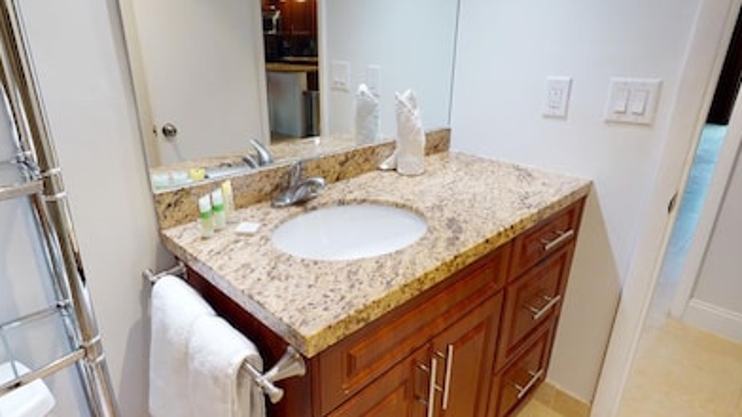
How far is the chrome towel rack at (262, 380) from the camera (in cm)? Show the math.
Edge pixels: (148, 269), (282, 399)
Physical size ≈ 29.8 cm
Size in pixels = √((282 − 148)² + (399 − 269)²) = 187 px
Focal length ≈ 440 px
Distance from the camera = focal length × physical size ÷ size in pixels = 440 × 29.8 ÷ 187 = 70.1 cm
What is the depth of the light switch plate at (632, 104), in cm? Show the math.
Edge pixels: (607, 100), (658, 100)
Physical size ≈ 14.4 cm
Size in pixels = 658 − 607 = 51 px
Distance from the camera = focal length × physical size ÷ size in pixels = 440 × 14.4 ÷ 51 = 124.2 cm
